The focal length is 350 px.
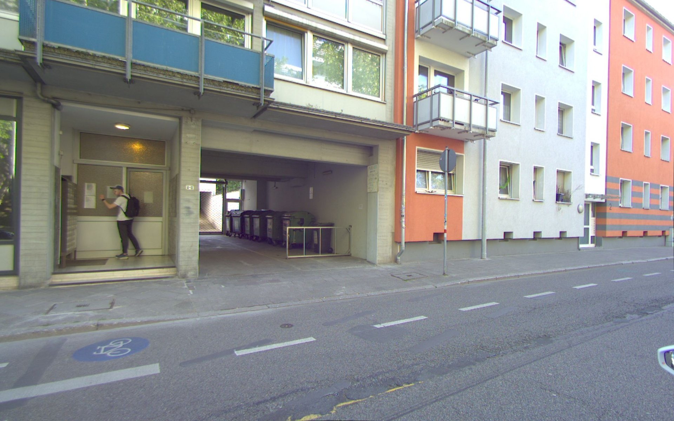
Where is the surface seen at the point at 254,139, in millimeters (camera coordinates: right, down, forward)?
(-2162, -1785, 8763)

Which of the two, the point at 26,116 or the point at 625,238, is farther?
the point at 625,238

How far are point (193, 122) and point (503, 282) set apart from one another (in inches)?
310

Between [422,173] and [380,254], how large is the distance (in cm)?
308

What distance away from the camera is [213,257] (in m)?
9.81

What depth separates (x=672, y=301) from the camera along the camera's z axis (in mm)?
6488

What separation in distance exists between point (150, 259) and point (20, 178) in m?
3.75

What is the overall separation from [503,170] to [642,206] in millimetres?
11712

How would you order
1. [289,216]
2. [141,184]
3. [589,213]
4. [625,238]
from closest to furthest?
[141,184], [289,216], [589,213], [625,238]

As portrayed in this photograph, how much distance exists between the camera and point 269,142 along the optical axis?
352 inches

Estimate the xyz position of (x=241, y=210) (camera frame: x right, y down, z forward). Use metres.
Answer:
(-5.14, -0.12, 18.16)

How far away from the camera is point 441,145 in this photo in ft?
36.6

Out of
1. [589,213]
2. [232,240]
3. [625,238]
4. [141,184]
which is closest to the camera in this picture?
[141,184]

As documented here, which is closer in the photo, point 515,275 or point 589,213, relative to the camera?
point 515,275

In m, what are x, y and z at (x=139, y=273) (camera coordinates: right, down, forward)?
(-4.21, 1.23, 7.30)

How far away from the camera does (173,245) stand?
7.61m

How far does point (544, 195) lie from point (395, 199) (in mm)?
7832

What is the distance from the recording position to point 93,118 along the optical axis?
7734 mm

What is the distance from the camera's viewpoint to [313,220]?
40.9 ft

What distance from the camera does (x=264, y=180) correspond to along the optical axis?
62.9ft

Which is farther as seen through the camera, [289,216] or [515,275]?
[289,216]

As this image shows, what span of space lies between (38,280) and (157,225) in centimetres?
336

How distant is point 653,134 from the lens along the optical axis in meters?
19.7
